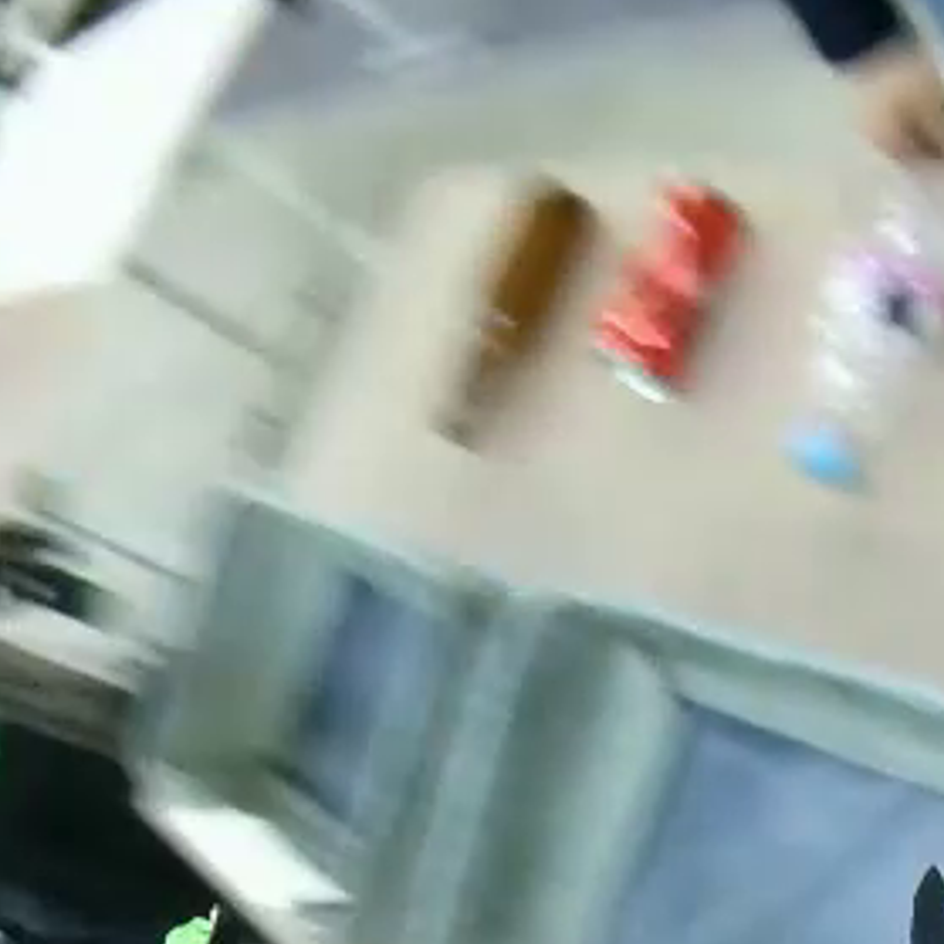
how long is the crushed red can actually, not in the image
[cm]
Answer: About 13.3 centimetres.
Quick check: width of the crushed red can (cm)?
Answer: About 5.5 centimetres.
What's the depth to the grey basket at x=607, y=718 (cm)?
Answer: About 62.8 centimetres.
